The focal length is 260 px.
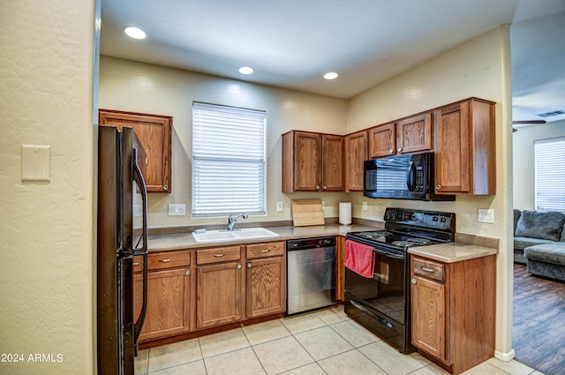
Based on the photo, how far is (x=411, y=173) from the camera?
2559 millimetres

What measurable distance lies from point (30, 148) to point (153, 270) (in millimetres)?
1568

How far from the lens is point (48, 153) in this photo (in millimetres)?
1010

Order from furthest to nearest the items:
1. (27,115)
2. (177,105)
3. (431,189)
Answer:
(177,105)
(431,189)
(27,115)

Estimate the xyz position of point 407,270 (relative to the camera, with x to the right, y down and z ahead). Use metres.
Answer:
(1.07, 0.71, 2.25)

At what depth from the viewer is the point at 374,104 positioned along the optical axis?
3.52m

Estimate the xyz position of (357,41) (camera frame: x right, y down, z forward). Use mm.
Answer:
(687, -1350, 2434)

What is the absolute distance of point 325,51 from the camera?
2631mm

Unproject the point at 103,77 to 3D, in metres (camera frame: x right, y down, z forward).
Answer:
(-1.81, -1.12, 2.67)

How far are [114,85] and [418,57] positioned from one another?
10.3ft

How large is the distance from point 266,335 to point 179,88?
9.10ft

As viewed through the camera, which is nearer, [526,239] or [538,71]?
[538,71]

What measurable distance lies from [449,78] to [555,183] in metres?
4.37

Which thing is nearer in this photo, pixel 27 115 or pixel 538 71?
pixel 27 115

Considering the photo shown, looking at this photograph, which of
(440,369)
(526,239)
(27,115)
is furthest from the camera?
(526,239)

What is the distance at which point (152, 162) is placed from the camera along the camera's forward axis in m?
2.66

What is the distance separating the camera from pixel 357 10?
202cm

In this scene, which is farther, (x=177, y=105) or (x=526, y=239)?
(x=526, y=239)

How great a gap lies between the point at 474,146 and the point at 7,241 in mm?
2872

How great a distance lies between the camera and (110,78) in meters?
2.70

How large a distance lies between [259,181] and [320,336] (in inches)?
73.9

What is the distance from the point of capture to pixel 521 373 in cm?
199

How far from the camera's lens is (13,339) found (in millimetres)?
975
